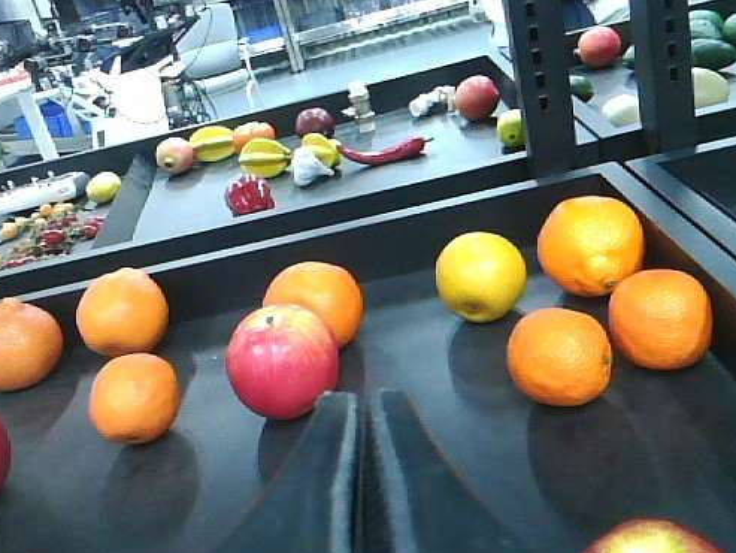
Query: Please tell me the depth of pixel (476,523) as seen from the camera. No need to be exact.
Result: Approximately 0.08 metres
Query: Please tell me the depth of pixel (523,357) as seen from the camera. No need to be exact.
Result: Approximately 0.54 metres
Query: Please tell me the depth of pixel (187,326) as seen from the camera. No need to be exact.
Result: Approximately 0.85 metres
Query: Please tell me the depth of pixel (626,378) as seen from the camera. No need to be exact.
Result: Approximately 0.58 metres
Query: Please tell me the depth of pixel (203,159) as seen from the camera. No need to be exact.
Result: Approximately 1.55 metres
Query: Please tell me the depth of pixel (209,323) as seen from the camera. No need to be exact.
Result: Approximately 0.85 metres
